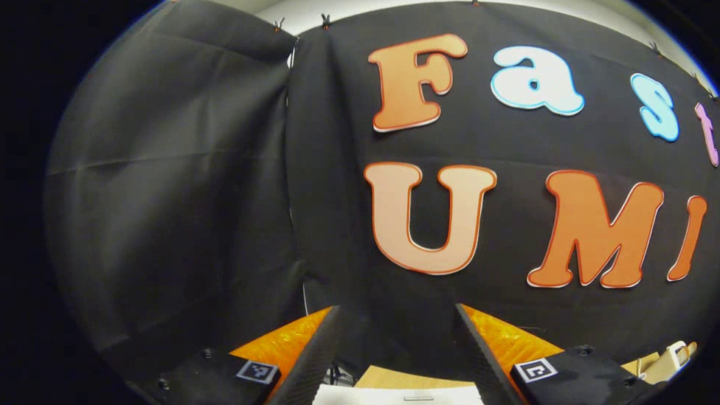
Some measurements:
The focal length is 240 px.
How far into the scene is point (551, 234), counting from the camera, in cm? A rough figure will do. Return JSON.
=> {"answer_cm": 38}
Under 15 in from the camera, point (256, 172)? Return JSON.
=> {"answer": false}
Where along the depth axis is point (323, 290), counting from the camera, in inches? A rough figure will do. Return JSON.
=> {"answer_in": 33}
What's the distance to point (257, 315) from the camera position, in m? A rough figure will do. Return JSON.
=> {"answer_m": 0.63}
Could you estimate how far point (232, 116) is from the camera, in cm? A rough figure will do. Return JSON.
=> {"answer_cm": 59}
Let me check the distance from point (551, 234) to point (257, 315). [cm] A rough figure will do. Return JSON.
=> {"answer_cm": 86}
